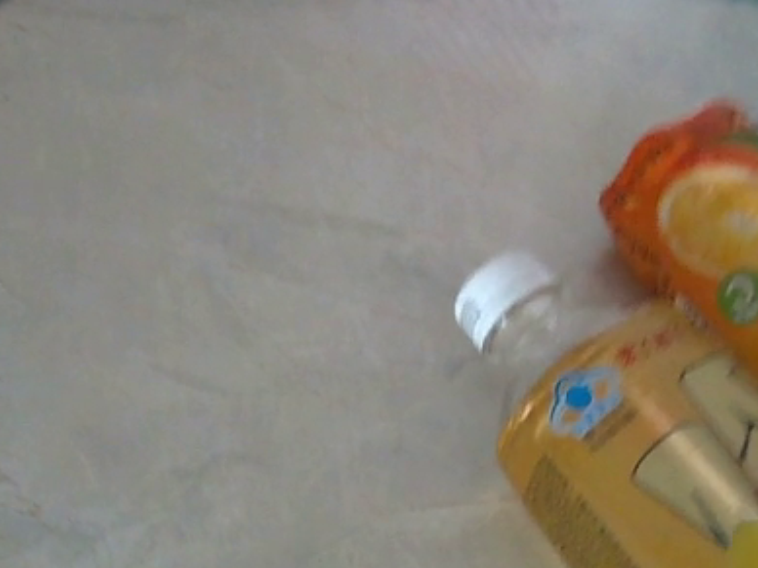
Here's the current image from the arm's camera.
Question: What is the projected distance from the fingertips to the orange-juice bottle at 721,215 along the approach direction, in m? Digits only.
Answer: 0.144

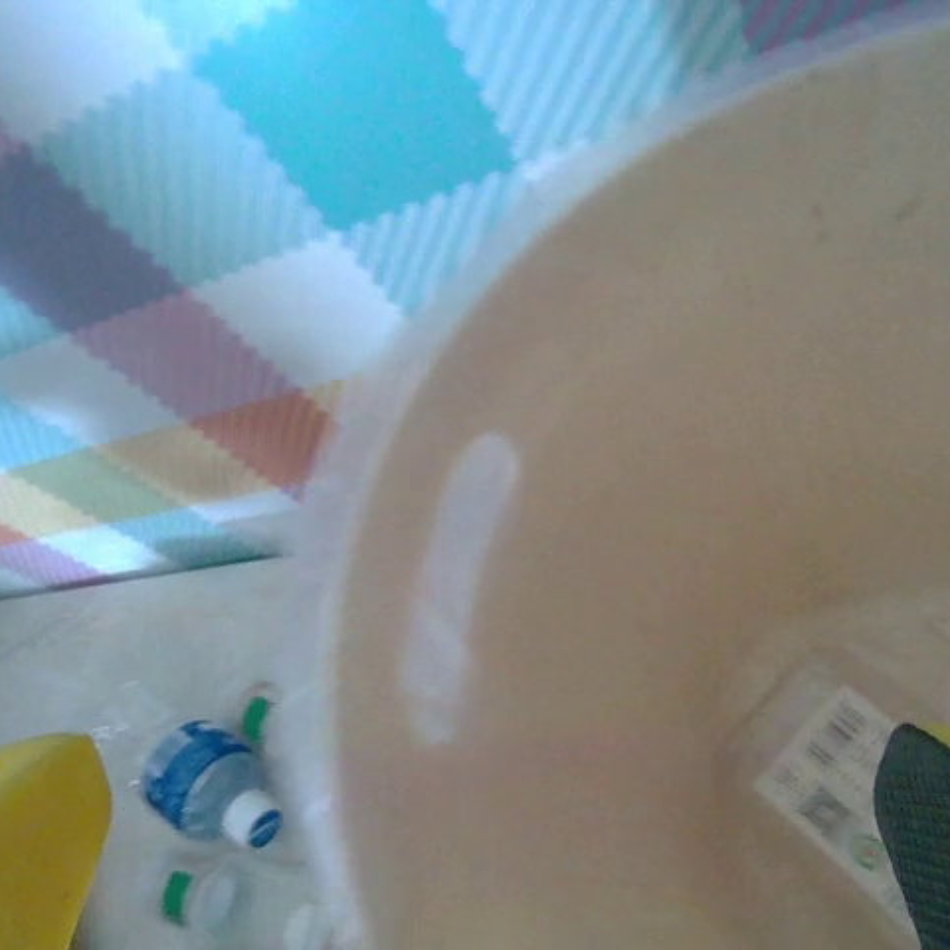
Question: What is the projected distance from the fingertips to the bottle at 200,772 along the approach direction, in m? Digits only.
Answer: 0.279

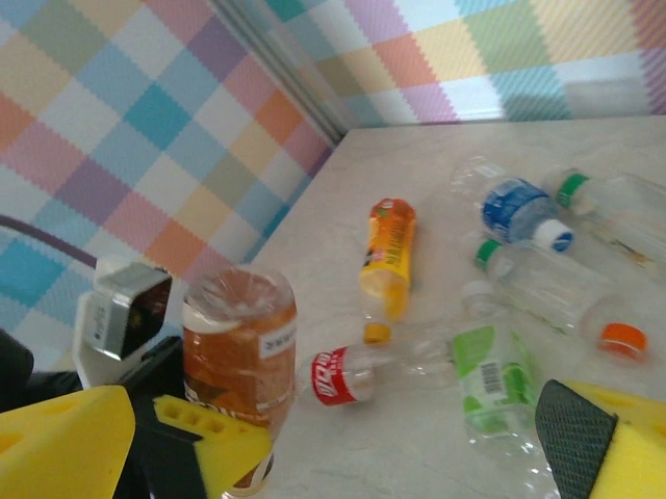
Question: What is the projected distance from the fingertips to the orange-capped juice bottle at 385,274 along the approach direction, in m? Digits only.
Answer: 0.360

